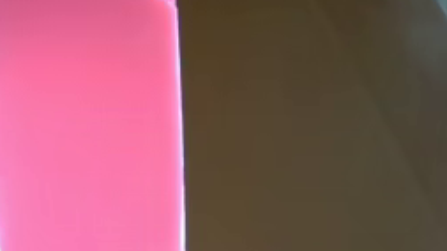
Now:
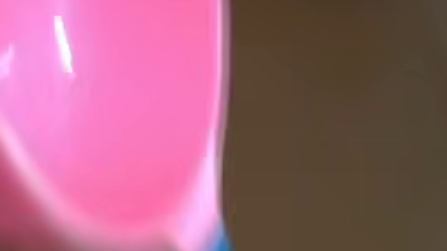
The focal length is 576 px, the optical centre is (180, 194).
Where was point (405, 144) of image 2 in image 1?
[340, 157]
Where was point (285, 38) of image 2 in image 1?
[223, 55]
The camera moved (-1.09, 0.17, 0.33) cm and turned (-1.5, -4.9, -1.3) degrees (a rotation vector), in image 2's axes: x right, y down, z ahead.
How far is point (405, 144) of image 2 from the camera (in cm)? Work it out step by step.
In image 1: (340, 157)
Lens distortion: small
Corrected for the turn = (340, 157) rotated by (1.5, 4.9, 1.3) degrees = (396, 145)
Disparity in x = 396 - 405 = -9 px, too small to triangulate
Depth by eye ≈ 76.8 cm
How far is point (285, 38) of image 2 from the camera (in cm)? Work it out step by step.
In image 1: (223, 55)
Lens distortion: small
Corrected for the turn = (223, 55) rotated by (1.5, 4.9, 1.3) degrees = (277, 39)
Disparity in x = 277 - 285 = -8 px, too small to triangulate
Depth by eye ≈ 81.8 cm
